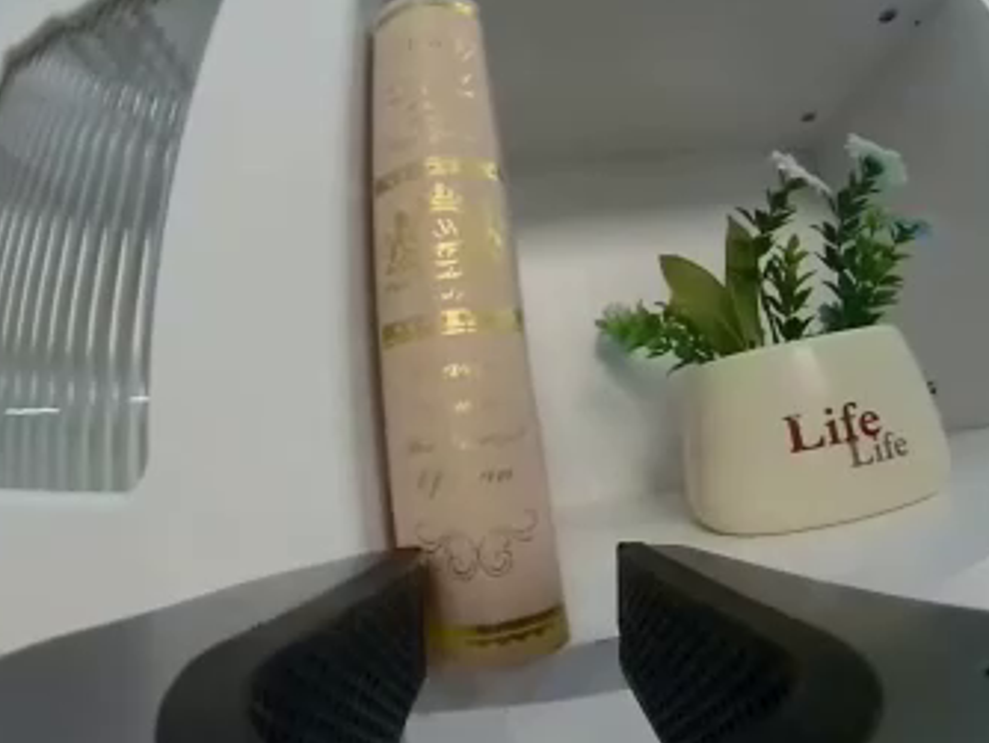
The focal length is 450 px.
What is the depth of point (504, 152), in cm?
37.8
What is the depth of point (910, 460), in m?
0.144
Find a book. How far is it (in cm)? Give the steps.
Position in the image: (460, 365)
Opposite edges: (377, 338), (523, 317)
Span in pixels = sqrt((523 - 377)^2 + (338 - 317)^2) = 148 px
Actual span ≈ 3.9 cm
Depth = focal length * actual span / span in pixels = 450 * 3.9 / 148 = 11.9 cm
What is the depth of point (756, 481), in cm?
16.4
